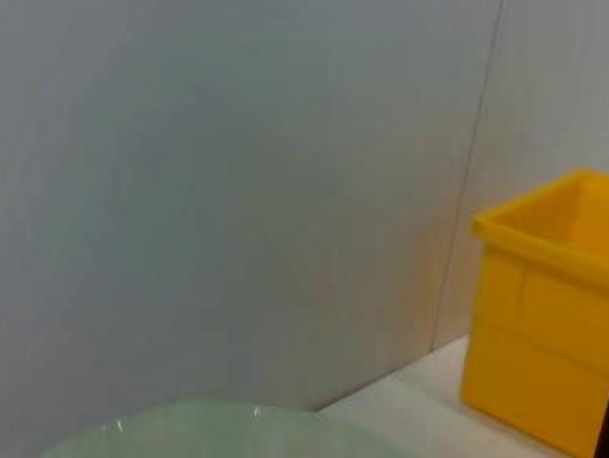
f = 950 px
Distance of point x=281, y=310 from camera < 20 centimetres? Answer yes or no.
No
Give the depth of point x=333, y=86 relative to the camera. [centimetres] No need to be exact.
Around 46 centimetres
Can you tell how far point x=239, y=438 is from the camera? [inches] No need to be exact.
Around 17 inches
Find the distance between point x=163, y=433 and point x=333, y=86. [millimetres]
Around 180 millimetres
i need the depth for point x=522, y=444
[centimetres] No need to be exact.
Around 55 centimetres
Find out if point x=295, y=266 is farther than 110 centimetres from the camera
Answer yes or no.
No
